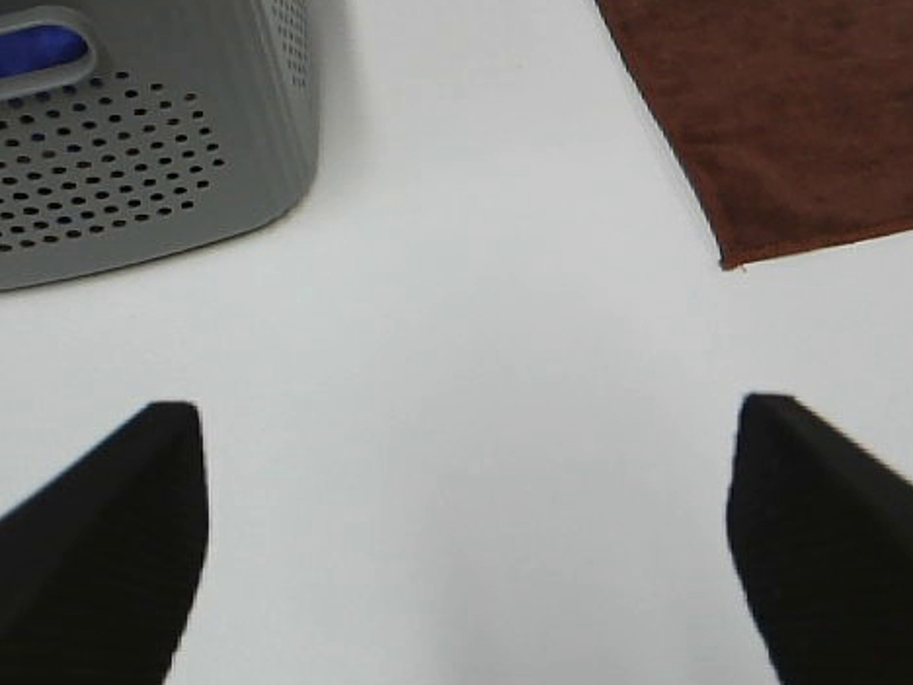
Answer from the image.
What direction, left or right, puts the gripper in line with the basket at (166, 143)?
left
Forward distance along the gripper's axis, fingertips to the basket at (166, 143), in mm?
297
